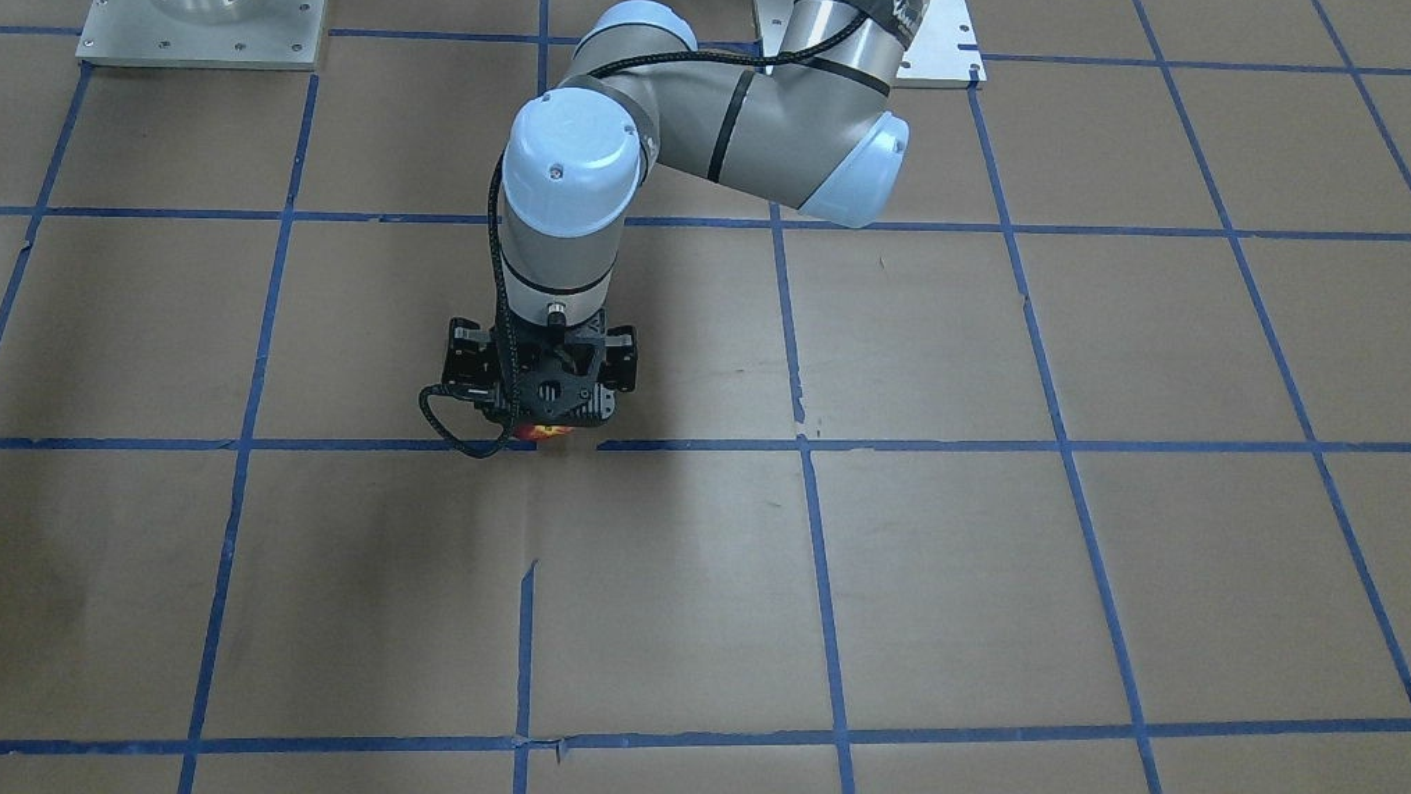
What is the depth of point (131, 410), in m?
0.853
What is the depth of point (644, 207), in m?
0.983
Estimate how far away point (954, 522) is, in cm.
83.7
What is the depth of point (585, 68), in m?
0.597
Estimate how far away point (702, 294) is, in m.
0.941
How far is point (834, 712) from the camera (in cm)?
75.5
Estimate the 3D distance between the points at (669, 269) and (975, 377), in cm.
30.4
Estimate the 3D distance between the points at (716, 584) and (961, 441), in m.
0.262
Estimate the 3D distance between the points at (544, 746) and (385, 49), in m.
0.734
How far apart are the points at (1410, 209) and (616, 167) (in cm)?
99.1
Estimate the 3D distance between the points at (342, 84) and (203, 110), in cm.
14.6
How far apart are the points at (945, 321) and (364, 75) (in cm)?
65.8
